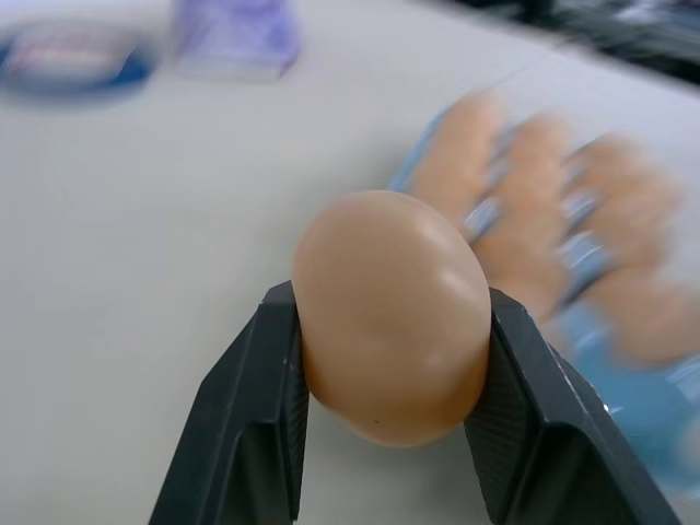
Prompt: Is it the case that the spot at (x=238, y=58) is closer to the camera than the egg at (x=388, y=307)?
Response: No

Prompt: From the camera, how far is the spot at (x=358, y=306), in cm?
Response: 7.1 centimeters

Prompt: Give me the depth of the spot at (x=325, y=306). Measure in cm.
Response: 7.3 centimeters

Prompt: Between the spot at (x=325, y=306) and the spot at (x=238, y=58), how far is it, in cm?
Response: 36.4 centimeters

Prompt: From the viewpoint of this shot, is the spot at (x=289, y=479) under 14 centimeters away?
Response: Yes

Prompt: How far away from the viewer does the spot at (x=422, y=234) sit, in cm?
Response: 7.5 centimeters

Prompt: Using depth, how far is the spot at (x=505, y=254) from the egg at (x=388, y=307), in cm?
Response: 11.1 centimeters

